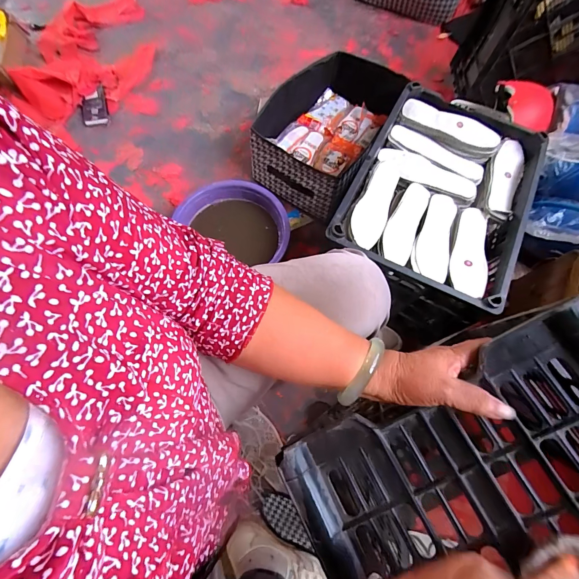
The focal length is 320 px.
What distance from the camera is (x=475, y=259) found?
666 mm

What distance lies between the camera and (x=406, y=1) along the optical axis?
123.7cm

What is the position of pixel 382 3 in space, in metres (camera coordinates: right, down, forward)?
(0.368, -1.133, 1.284)

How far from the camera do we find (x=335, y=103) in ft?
3.487

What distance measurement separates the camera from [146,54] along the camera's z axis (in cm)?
123.6

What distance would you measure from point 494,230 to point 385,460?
63.2 cm

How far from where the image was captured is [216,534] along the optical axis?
1.109 ft

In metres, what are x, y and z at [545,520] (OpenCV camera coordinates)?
(0.213, 0.192, 0.270)

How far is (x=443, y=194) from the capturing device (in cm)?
72.7

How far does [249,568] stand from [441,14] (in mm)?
1815

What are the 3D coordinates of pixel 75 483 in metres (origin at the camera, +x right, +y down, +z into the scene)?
(-0.104, 0.094, 0.157)

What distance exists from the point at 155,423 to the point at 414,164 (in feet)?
2.485

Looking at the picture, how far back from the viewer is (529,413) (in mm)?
292

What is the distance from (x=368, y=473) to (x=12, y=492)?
0.277 metres

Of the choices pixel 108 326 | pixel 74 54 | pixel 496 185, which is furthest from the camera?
pixel 74 54

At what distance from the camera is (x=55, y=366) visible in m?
0.165

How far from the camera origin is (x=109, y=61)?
1.264 m

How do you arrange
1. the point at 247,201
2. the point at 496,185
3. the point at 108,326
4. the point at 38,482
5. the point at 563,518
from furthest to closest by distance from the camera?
the point at 247,201
the point at 496,185
the point at 563,518
the point at 108,326
the point at 38,482

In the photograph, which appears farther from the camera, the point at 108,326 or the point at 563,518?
the point at 563,518

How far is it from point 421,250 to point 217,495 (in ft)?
2.065

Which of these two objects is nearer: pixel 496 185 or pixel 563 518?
pixel 563 518

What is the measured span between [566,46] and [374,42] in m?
0.608

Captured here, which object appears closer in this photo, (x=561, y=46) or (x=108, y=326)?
(x=108, y=326)
